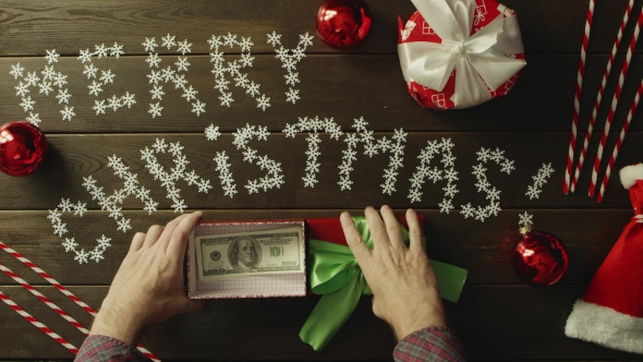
distance camera the cash money
Answer in m.
Answer:
1.035
For this image, determine the depth of the red christmas bauble @ 540,258. Answer in m.
Answer:
1.030
From this vantage point, how far off is the surface at 116,26? Answer in m.
Answer:
1.090
Say the depth of the surface at 13,142. Answer in m.
Answer:
1.040
What's the distance to the surface at 516,300 from the camera position? Answer in m.
Answer:
1.098
